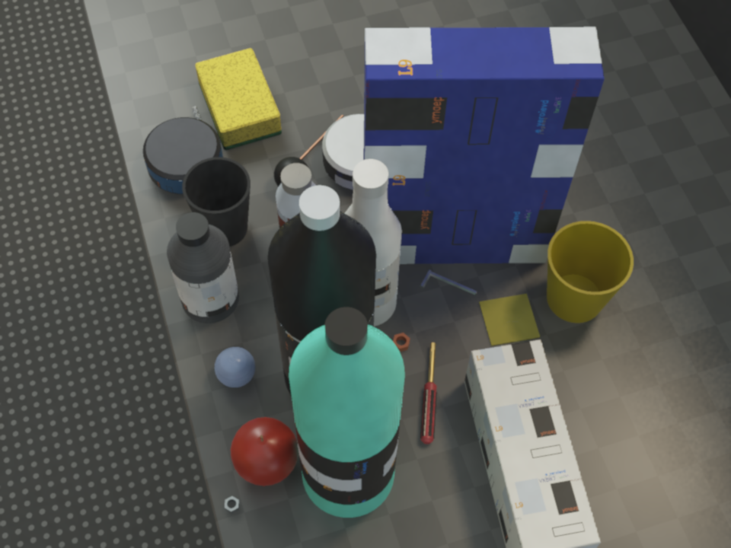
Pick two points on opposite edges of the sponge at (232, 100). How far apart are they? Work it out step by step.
True size ≈ 7.2 cm
Edges: (208, 109), (268, 87)
Apparent size = √((268 − 208)² + (109 − 87)²) = 64 px
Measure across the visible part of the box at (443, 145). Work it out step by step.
True size ≈ 19.5 cm
Edges: (363, 145), (582, 145)
Apparent size = 582 − 363 = 219 px
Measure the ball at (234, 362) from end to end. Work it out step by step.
True size ≈ 3.8 cm
Edges: (234, 347), (234, 387)
Apparent size = 387 − 347 = 40 px
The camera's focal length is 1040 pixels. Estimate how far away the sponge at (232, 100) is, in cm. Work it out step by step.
Distance from the camera = focal length × true size ÷ apparent size = 1040 × 7.2 ÷ 64 = 117.0 cm
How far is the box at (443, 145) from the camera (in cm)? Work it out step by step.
Distance from the camera = focal length × true size ÷ apparent size = 1040 × 19.5 ÷ 219 = 92.6 cm
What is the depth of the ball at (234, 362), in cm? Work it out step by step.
Distance from the camera = focal length × true size ÷ apparent size = 1040 × 3.8 ÷ 40 = 98.8 cm
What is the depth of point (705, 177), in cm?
116.9
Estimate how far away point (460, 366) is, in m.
1.05
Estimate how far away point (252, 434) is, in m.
0.95
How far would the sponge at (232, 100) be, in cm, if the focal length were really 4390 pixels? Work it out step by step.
Distance from the camera = focal length × true size ÷ apparent size = 4390 × 7.2 ÷ 64 = 493.9 cm
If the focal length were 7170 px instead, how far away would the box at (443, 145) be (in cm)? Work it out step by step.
Distance from the camera = focal length × true size ÷ apparent size = 7170 × 19.5 ÷ 219 = 638.4 cm
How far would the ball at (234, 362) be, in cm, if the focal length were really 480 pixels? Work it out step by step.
Distance from the camera = focal length × true size ÷ apparent size = 480 × 3.8 ÷ 40 = 45.6 cm
